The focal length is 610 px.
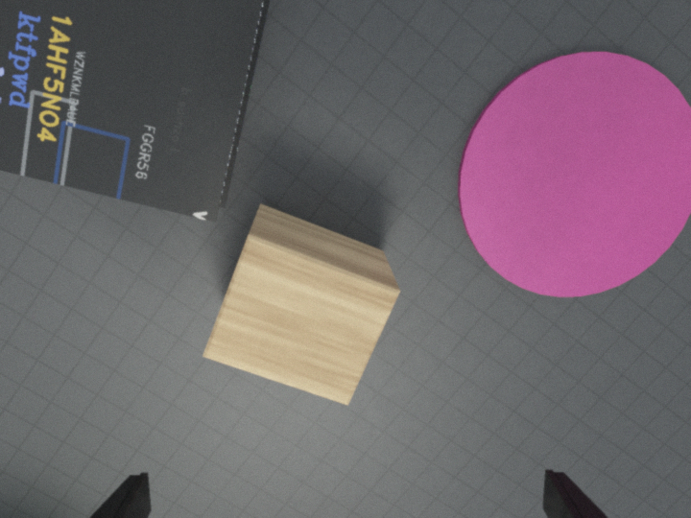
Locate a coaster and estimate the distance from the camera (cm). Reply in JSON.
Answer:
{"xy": [578, 174], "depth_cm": 22.8}

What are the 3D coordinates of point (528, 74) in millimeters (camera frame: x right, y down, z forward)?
(66, -66, 217)

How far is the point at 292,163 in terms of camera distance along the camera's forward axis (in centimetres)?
22.5

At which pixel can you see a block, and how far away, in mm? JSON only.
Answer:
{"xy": [303, 306], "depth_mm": 190}

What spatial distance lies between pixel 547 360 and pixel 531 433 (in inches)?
1.38

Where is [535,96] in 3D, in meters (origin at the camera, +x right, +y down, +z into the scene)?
(0.069, -0.059, 0.219)

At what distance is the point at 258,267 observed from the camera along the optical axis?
186mm

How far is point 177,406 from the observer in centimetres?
25.1

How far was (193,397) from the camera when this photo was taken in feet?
0.821

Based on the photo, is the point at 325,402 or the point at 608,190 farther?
the point at 325,402

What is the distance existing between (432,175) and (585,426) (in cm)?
13.3

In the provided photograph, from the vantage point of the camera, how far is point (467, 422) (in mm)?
261

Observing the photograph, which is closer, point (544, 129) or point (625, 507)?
point (544, 129)

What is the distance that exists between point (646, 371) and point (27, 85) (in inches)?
10.23

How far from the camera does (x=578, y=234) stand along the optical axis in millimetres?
235

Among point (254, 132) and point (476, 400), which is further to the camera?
point (476, 400)

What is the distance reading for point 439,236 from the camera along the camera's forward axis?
0.237 meters

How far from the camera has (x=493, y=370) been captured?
0.255 meters

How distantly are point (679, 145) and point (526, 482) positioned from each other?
0.156m
